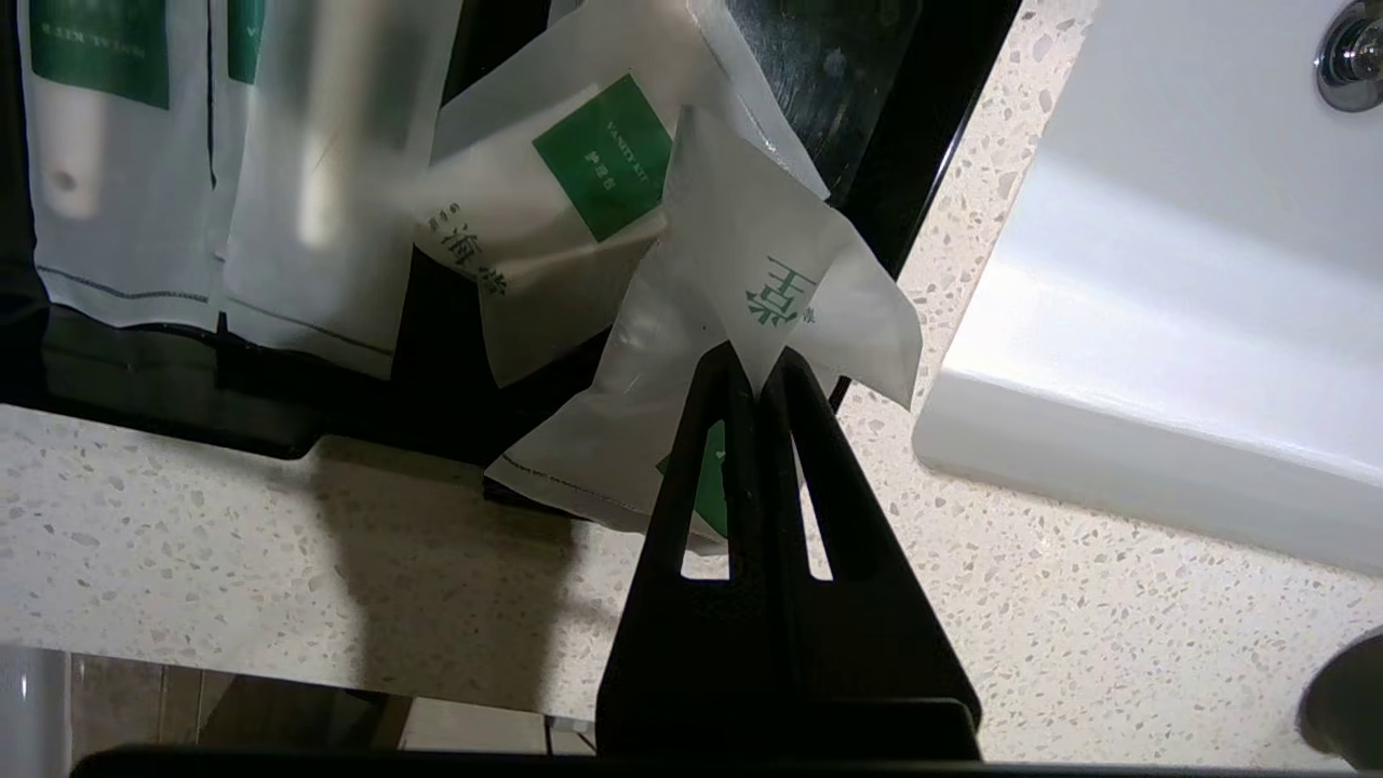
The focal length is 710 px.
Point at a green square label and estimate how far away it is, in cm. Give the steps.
Pixel: (607, 147)
Endpoints: (580, 107), (648, 211)
Apparent span = √((648 - 580)² + (211 - 107)²) = 124 px
Physical span ≈ 2.8 cm
Distance from the camera = focal length × physical span / apparent span = 710 × 2.8 / 124 = 16.0 cm
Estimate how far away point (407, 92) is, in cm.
16.1
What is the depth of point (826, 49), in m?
0.176
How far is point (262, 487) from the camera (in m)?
0.210
